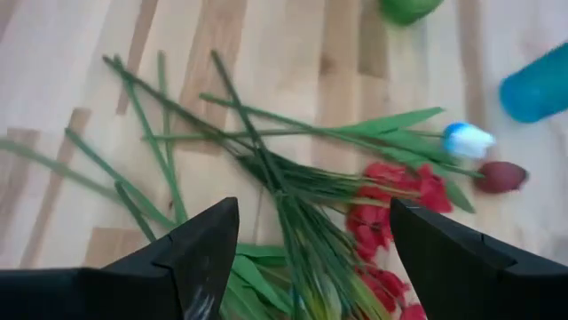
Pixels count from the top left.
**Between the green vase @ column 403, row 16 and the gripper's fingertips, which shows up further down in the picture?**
The gripper's fingertips

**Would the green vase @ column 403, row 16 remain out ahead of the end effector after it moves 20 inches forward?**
No

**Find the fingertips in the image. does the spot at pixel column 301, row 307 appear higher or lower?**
Lower

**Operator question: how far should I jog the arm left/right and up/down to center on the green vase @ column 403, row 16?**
4.8 inches to the right and 3.8 inches up

